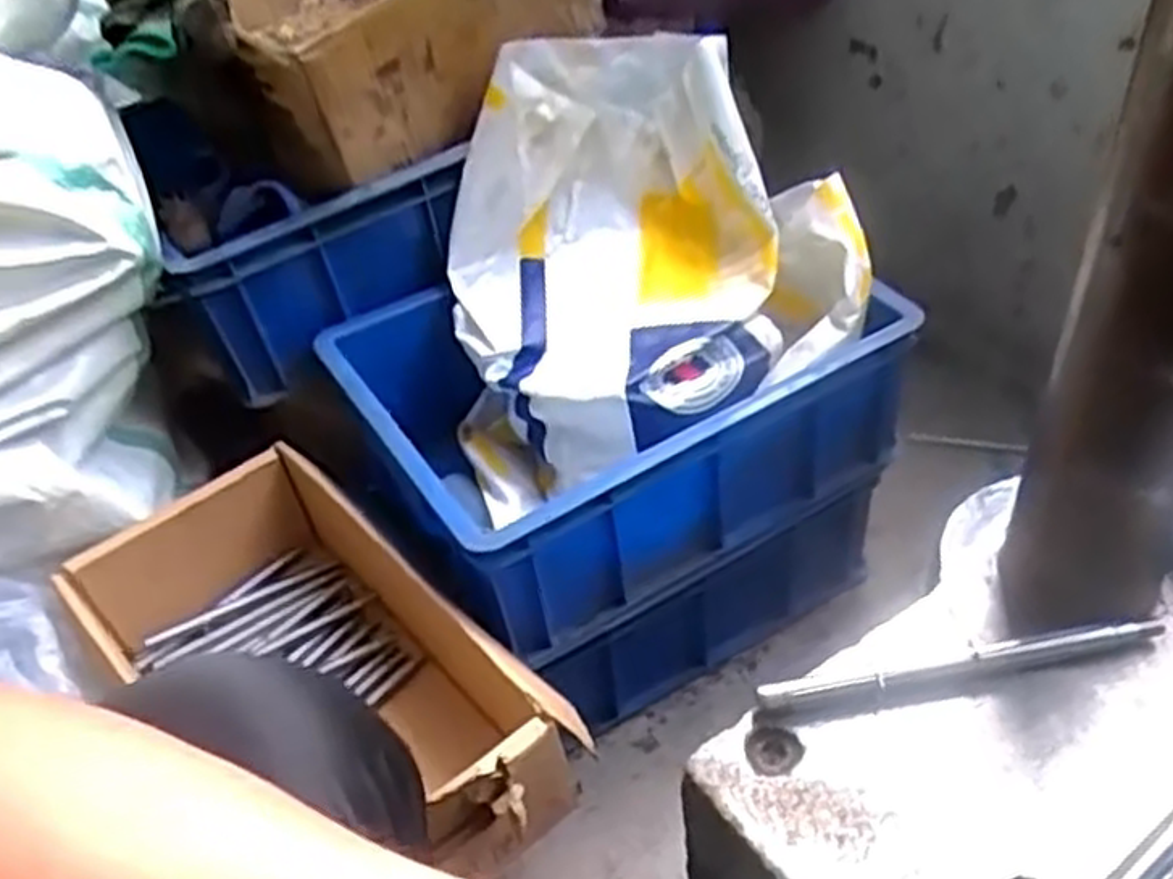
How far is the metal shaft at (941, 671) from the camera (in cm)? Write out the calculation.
Edge pixels: (758, 708), (1163, 632)
Real span ≈ 16.4 cm
Apparent span = sqrt((1163 - 758)^2 + (708 - 632)^2) = 412 px
Focal length ≈ 1100 px
Distance = focal length * real span / apparent span = 1100 * 16.4 / 412 = 43.8 cm
